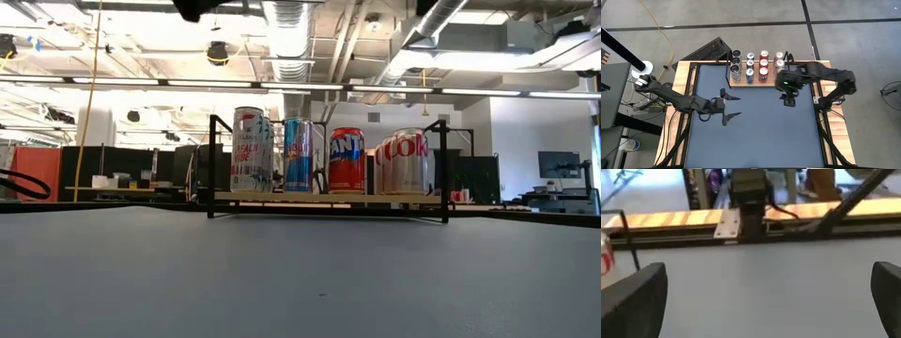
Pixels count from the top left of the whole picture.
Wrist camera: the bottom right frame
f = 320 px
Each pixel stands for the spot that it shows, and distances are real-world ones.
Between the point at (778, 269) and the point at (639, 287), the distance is 57.4 centimeters.
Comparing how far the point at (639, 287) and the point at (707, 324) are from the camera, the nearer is the point at (639, 287).
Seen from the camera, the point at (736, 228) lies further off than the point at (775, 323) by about 23.0 centimeters.
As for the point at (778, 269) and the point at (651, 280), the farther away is the point at (778, 269).
